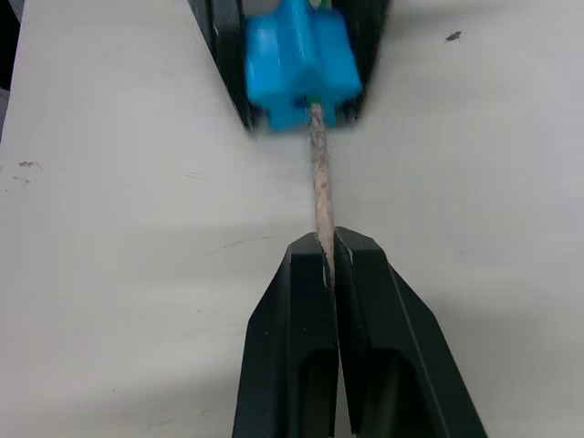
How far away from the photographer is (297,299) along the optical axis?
6.5 centimetres

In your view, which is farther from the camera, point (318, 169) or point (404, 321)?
point (318, 169)

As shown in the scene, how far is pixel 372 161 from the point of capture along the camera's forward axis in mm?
112

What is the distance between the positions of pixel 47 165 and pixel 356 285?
0.108m

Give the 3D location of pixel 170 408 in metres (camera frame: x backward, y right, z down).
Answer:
(-0.088, -0.030, 0.048)

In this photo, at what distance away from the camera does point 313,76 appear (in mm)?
98

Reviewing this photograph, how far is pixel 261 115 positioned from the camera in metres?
0.119

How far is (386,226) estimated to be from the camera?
0.343 feet

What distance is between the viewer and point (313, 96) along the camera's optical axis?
10.5 centimetres

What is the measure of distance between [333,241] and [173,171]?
56 mm

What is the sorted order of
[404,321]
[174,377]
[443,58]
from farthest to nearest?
[443,58] > [174,377] > [404,321]

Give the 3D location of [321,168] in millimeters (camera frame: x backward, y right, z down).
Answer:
(-105, 9, -14)

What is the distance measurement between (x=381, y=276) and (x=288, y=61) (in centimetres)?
6.5

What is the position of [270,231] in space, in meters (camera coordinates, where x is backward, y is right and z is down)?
(-0.105, -0.006, 0.004)

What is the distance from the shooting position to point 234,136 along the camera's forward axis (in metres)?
0.116

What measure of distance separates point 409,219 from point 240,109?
6.2 centimetres

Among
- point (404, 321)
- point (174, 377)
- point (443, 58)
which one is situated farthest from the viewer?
point (443, 58)

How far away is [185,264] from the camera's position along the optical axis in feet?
0.334

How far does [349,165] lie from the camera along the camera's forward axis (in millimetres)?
111

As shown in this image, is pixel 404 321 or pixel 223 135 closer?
pixel 404 321

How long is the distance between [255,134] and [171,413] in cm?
8.3

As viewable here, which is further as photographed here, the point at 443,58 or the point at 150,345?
the point at 443,58
